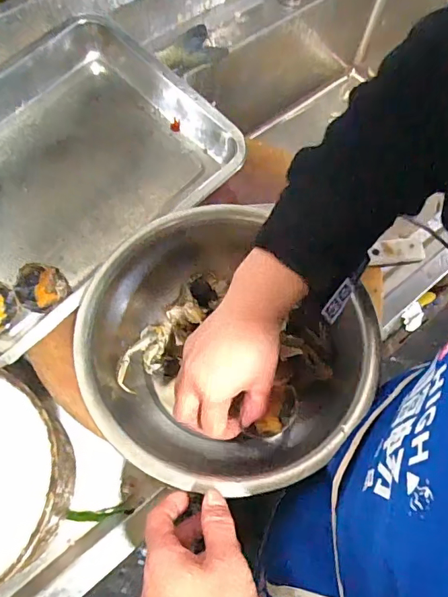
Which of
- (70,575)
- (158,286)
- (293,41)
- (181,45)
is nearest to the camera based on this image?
(70,575)

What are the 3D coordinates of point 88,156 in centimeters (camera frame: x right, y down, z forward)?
(-17.0, -17.8, 58.2)

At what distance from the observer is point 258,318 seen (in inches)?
14.32

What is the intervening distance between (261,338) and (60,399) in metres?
0.24

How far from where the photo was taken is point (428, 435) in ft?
0.74

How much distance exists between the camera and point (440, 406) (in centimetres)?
23.2

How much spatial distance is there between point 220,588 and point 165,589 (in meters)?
0.03

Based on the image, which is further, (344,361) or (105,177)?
(105,177)

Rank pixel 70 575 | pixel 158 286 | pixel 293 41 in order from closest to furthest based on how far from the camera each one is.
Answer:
pixel 70 575, pixel 158 286, pixel 293 41

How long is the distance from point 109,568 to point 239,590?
0.23m

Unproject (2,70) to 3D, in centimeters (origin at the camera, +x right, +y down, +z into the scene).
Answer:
(-27.7, -28.5, 58.0)

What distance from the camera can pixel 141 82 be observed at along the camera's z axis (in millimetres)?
634

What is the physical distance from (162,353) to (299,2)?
2.172 feet

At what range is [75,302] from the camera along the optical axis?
0.48 metres

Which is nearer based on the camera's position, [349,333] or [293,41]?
[349,333]

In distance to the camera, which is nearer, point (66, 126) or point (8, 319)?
point (8, 319)

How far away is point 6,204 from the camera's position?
1.792ft

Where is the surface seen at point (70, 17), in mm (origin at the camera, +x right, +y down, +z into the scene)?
(-198, -361, 595)

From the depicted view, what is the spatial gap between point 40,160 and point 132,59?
18.6 centimetres

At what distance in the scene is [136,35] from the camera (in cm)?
74.1

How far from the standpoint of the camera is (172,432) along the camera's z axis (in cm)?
44.8

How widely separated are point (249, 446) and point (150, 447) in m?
0.10

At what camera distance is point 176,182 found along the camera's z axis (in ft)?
1.91
